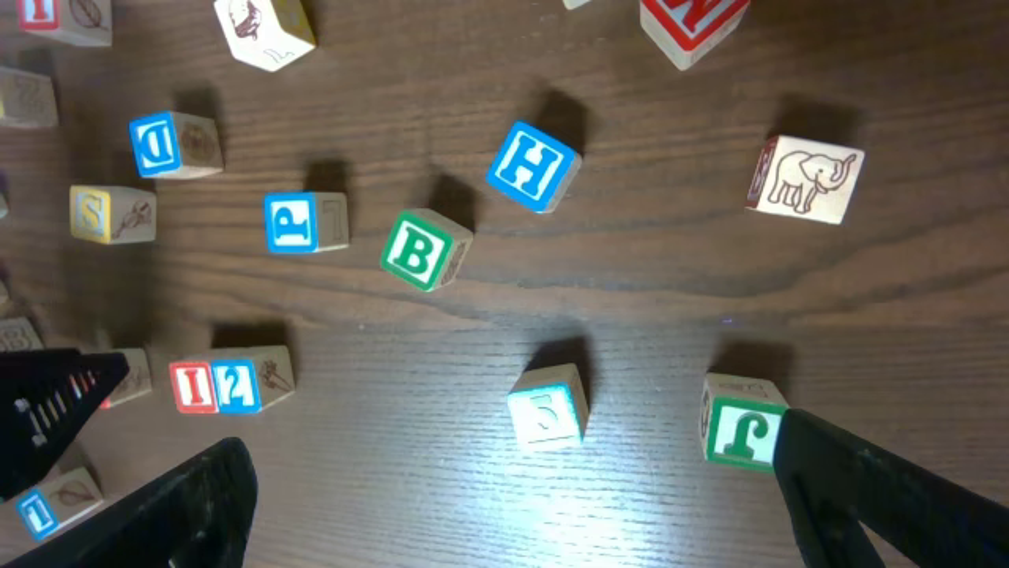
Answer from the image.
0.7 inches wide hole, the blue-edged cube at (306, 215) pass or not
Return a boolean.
False
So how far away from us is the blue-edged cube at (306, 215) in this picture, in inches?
9.9 inches or so.
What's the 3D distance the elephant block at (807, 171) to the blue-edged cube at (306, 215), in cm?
My estimate is 22.1 centimetres.
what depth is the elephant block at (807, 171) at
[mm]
The depth is 192 millimetres.
